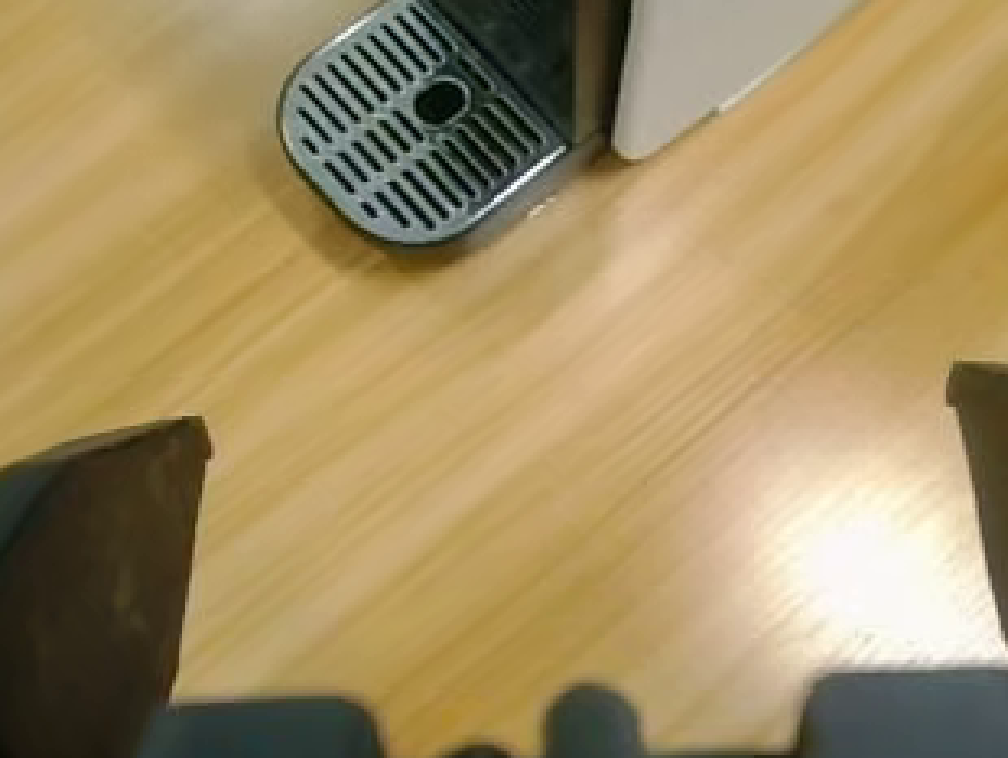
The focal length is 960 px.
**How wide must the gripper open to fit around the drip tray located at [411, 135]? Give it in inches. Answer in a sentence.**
Measured across, the drip tray located at [411, 135] comes to 3.3 inches.

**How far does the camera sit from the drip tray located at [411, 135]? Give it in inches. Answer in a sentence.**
The drip tray located at [411, 135] appears at a camera distance of 12.8 inches.

